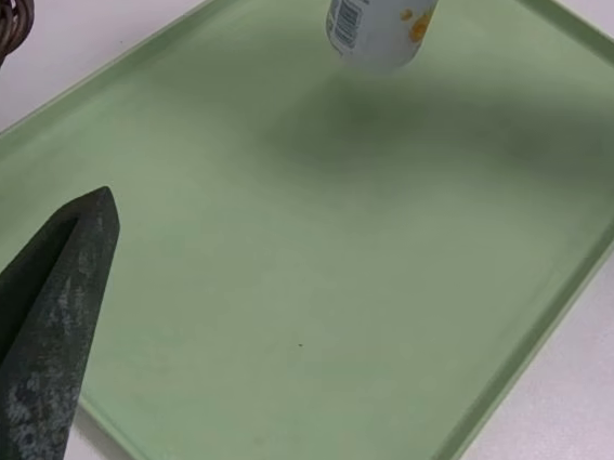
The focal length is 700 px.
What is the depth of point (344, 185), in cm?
37.8
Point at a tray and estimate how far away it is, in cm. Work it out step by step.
Pixel: (377, 219)
Endpoints: (109, 65), (519, 372)
Span in the image = sqrt((519 - 109)^2 + (372 - 65)^2) = 512 px
Actual span ≈ 27.2 cm
Depth = focal length * actual span / span in the image = 700 * 27.2 / 512 = 37.2 cm
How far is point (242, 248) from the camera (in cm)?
35.1
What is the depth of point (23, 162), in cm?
35.7
